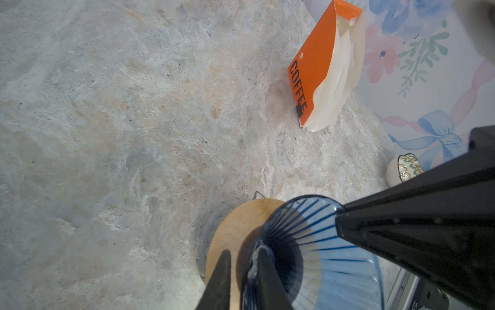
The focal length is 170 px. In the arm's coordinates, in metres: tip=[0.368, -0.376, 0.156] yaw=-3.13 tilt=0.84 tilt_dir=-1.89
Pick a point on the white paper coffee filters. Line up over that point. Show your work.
White paper coffee filters: at (337, 88)
Where the gripper would land: (223, 247)
Offset right in the image ≈ 0.185 m
Offset up in the image ≈ 0.202 m
Image right, in the arm's axes = (cos(yaw), sin(yaw)) = (cos(-3.13), sin(-3.13)) = (-1.000, -0.012)
Image up, in the arm's axes = (-sin(yaw), cos(yaw)) = (0.012, -1.000)
Move = offset right * image right + offset up * image up = 0.185 * (-1.000, -0.012) + 0.202 * (0.012, -1.000) = (-0.183, -0.204) m
Target = tip + move = (0.368, -0.376) + (-0.183, -0.204) = (0.185, -0.580) m
Distance to move = sqrt((-0.183)^2 + (-0.204)^2) = 0.274 m
Lined up before moving (within 0.02 m)? 0.274 >= 0.02, so no
